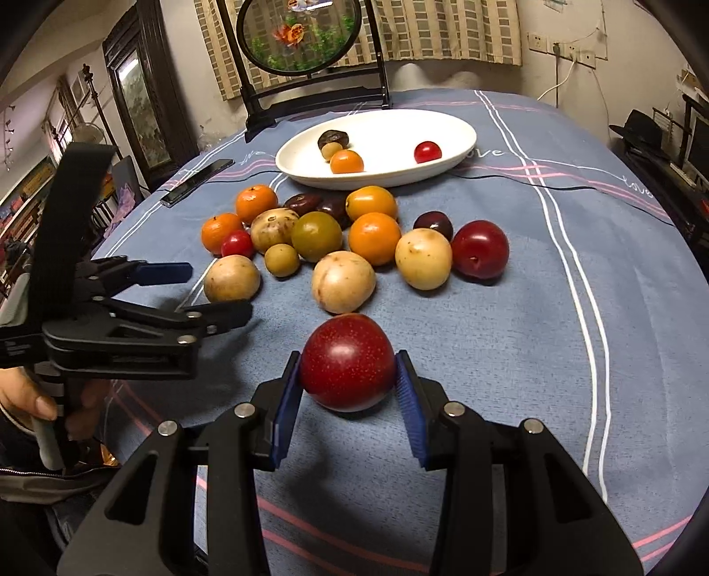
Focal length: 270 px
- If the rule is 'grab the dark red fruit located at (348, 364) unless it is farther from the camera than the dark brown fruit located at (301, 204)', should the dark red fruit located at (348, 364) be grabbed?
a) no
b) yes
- b)
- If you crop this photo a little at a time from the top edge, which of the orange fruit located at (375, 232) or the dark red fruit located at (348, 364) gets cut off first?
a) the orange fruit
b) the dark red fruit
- a)
